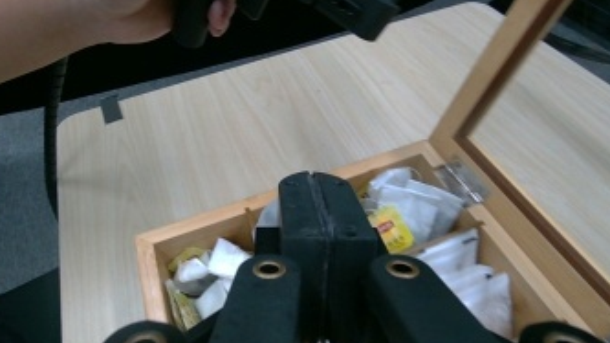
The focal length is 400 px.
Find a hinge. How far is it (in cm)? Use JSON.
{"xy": [458, 178], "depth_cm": 28.3}
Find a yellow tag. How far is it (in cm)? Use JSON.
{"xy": [394, 228], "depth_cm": 27.5}
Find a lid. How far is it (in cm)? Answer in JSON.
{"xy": [561, 142], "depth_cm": 39.5}
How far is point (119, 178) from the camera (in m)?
0.404
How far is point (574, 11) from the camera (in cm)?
150.1
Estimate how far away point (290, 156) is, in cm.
40.8
